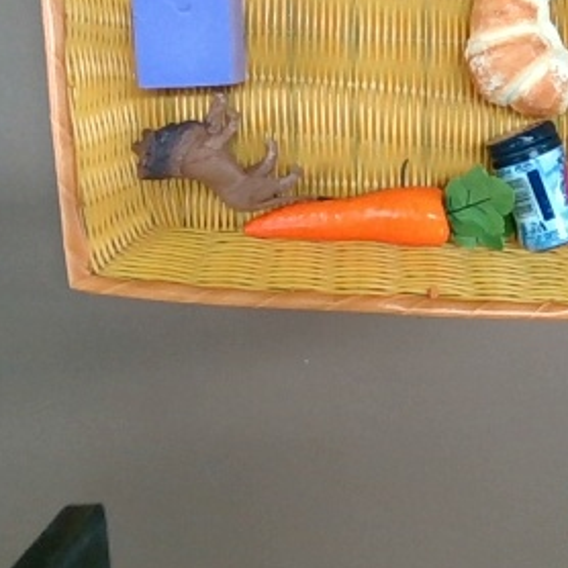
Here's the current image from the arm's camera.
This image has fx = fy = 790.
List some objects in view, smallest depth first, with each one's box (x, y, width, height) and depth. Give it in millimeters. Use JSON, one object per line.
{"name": "brown toy animal", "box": [133, 94, 169, 118], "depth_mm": 525}
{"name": "orange carrot", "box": [245, 186, 204, 59], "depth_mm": 527}

